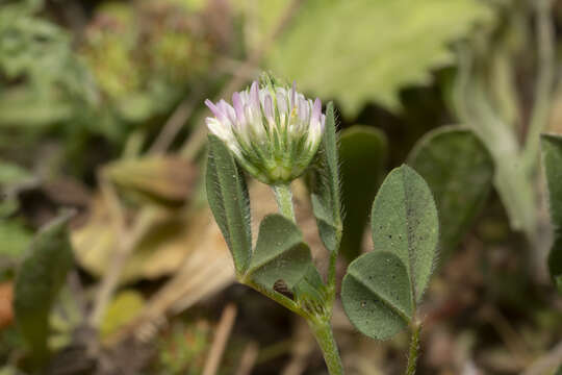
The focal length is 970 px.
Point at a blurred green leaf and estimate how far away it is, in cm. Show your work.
Pixel: (42, 283)
Opposite edges: (32, 356), (57, 218)
Apparent size = √((57 − 32)² + (356 − 218)²) = 140 px
Actual size ≈ 1.8 cm
Distance = focal length × actual size / apparent size = 970 × 1.8 / 140 = 12.5 cm
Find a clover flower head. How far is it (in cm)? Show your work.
Pixel: (270, 129)
Opposite edges: (205, 103), (317, 148)
Apparent size = √((317 − 205)² + (148 − 103)²) = 121 px
Actual size ≈ 1.2 cm
Distance = focal length × actual size / apparent size = 970 × 1.2 / 121 = 9.6 cm
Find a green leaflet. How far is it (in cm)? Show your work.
Pixel: (328, 188)
Opposite edges: (328, 103), (329, 250)
Apparent size = √((329 − 328)² + (250 − 103)²) = 147 px
Actual size ≈ 1.4 cm
Distance = focal length × actual size / apparent size = 970 × 1.4 / 147 = 9.2 cm
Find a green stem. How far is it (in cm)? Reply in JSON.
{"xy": [277, 298], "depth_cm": 9.3}
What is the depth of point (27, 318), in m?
0.12
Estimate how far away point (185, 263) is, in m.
0.15
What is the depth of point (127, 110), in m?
0.17
